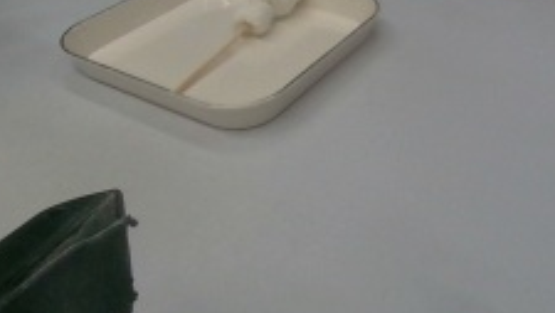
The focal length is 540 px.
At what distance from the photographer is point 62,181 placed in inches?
9.98

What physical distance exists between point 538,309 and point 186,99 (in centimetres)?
18.2

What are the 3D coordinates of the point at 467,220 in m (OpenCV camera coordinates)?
(0.078, 0.026, 0.211)

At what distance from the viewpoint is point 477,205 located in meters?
0.217

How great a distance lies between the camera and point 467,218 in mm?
212

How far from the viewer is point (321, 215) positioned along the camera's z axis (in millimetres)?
222

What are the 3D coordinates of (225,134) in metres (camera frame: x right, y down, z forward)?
(-0.025, -0.011, 0.271)

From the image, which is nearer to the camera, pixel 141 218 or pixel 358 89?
pixel 141 218

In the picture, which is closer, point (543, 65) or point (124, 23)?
point (543, 65)

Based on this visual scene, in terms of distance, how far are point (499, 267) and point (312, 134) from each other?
0.365 feet

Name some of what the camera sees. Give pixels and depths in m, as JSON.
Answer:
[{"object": "tray", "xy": [119, 52], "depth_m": 0.341}]

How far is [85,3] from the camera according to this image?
0.407 m

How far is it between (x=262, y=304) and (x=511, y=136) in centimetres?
14.7

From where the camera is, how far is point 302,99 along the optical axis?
288mm

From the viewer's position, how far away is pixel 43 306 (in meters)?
0.066

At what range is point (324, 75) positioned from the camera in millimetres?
305

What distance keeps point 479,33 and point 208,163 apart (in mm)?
196

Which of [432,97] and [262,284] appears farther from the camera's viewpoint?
[432,97]
